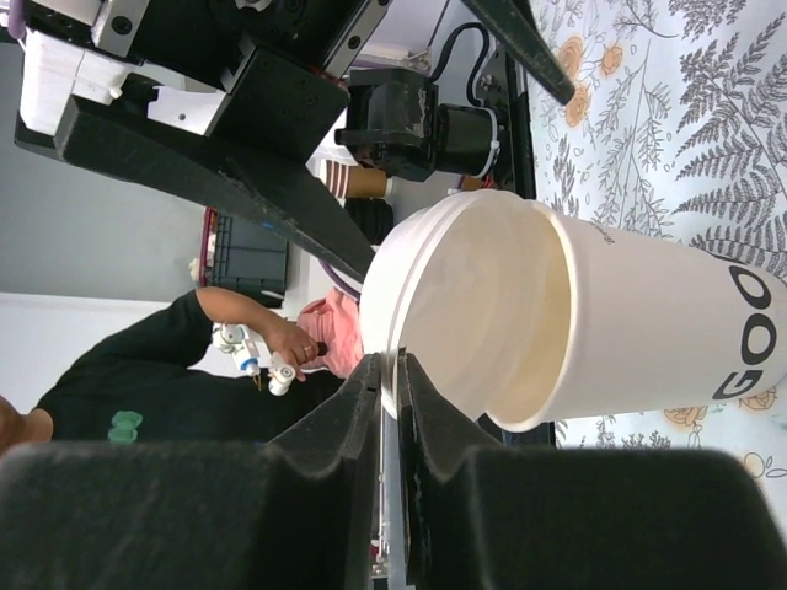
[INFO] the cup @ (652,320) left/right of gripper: Right
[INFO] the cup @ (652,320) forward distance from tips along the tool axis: 16 millimeters
